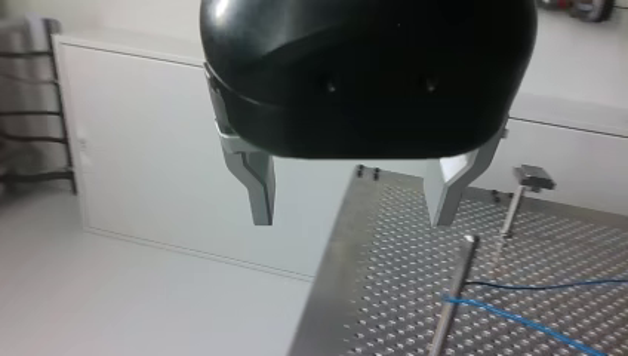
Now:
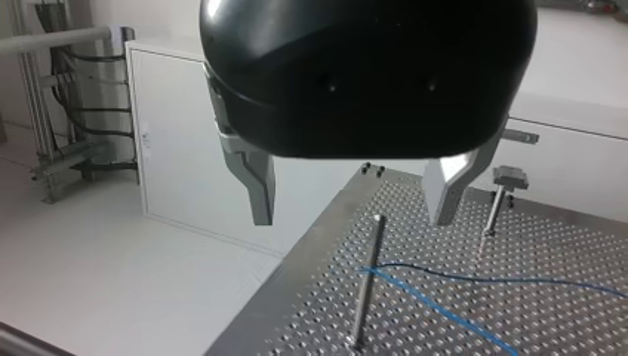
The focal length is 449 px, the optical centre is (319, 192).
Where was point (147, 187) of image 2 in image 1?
[87, 198]
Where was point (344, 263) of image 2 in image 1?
[380, 282]
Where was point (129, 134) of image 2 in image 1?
[61, 139]
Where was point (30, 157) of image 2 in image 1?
out of view
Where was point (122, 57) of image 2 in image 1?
[47, 52]
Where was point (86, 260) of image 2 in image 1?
[22, 286]
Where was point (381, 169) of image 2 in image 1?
[376, 171]
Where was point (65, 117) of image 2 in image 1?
out of view
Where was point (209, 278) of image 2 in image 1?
[168, 294]
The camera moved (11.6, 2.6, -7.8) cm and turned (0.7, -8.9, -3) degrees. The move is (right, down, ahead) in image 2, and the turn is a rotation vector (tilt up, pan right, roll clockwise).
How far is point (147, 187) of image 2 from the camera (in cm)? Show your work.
In image 1: (87, 198)
Lens distortion: small
With the camera's turn undone = (87, 198) rotated by (-0.7, 8.9, 3) degrees = (169, 193)
Shift in x = 169 - 147 = 22 px
Pixels from centre = 169 - 319 = -150 px
Depth = (focal length * move right - pixels from centre * move ahead) / shift = (449 * 11.6 - (-150) * (-7.8)) / 22 = (5208.4 - 1170) / 22 = 4038.4 / 22 = 183.6 cm
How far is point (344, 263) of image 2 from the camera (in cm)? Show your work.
In image 1: (380, 282)
Lens distortion: small
With the camera's turn undone = (380, 282) rotated by (-0.7, 8.9, 3) degrees = (448, 296)
Shift in x = 448 - 344 = 104 px
Pixels from centre = 448 - 319 = 129 px
Depth = (focal length * move right - pixels from centre * move ahead) / shift = (449 * 11.6 - 129 * (-7.8)) / 104 = (5208.4 - (-1006.2)) / 104 = 6214.6 / 104 = 59.8 cm
